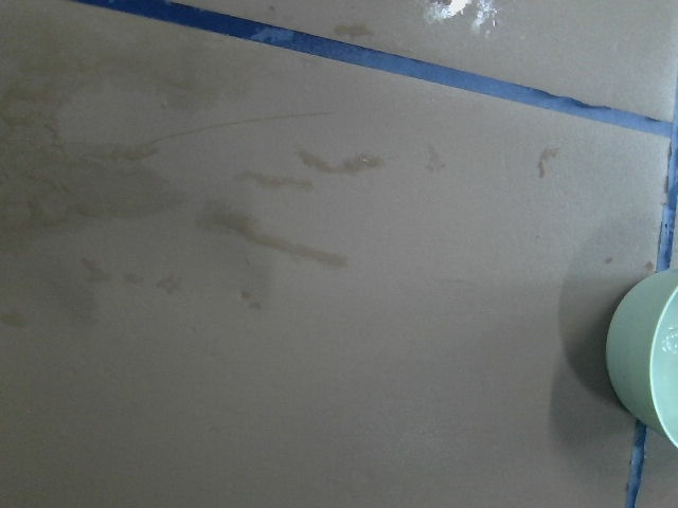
- the surface at <226, 413> distance to camera (centimeters): 25.0
- the surface at <273, 107> depth (from camera) (centimeters): 25.2
- the surface at <157, 204> distance from lens (centimeters): 24.0
